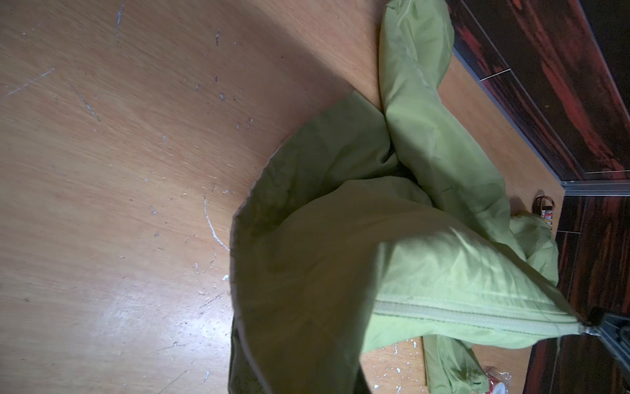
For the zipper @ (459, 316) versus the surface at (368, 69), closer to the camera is the zipper @ (459, 316).
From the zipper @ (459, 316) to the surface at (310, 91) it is 28.1 cm.
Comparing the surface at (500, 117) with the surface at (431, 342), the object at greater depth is the surface at (500, 117).
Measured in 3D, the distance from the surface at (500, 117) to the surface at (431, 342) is 47.8 cm.
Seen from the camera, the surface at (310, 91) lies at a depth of 29.8 cm.
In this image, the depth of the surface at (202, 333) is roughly 24.8 cm.
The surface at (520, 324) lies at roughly 16.8 cm from the camera.
